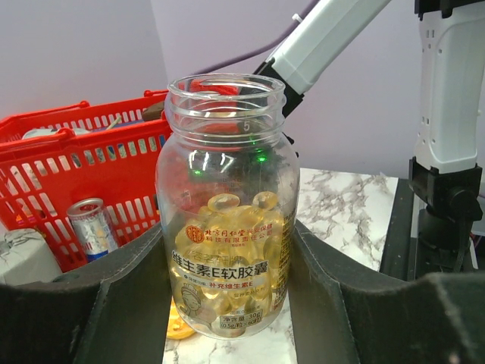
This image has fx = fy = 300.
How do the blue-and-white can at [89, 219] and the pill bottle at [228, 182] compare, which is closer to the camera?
pill bottle

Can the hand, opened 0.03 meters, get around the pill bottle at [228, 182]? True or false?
False.

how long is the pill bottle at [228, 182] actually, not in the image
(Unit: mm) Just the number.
94

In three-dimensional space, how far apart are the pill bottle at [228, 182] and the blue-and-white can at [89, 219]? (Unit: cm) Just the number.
41

